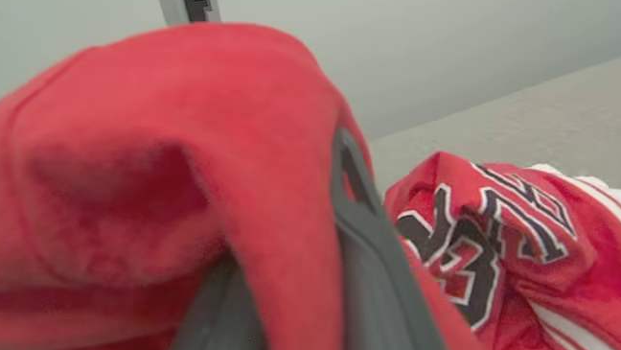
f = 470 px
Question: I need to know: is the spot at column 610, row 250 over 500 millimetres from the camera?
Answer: no

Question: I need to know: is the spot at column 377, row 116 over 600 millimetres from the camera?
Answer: yes

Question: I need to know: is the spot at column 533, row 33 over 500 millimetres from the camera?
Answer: yes

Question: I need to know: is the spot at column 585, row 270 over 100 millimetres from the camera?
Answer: yes

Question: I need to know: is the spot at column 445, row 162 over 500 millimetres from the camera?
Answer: no

